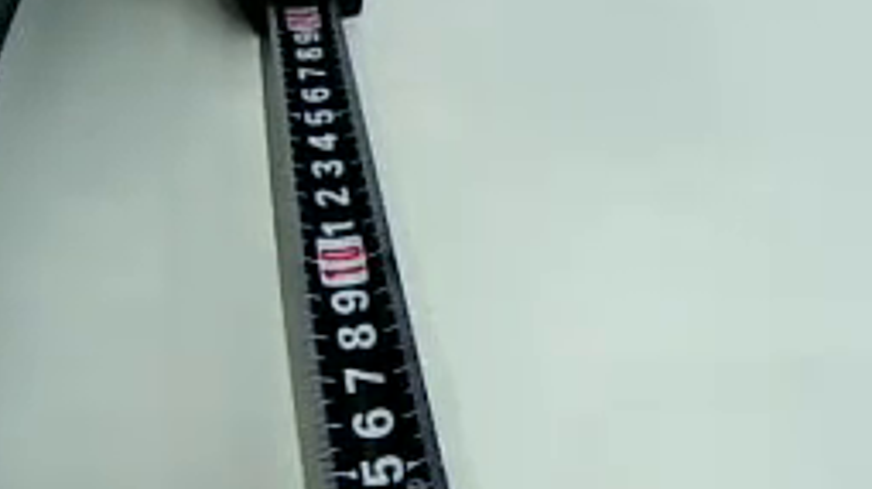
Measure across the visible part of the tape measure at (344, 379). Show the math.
Real size ≈ 2.6 cm
Edge pixels: (297, 391), (417, 363)
Size in pixels = √((417 − 297)² + (391 − 363)²) = 123 px
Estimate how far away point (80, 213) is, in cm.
19.3
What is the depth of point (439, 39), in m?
0.222
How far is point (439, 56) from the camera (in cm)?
21.7
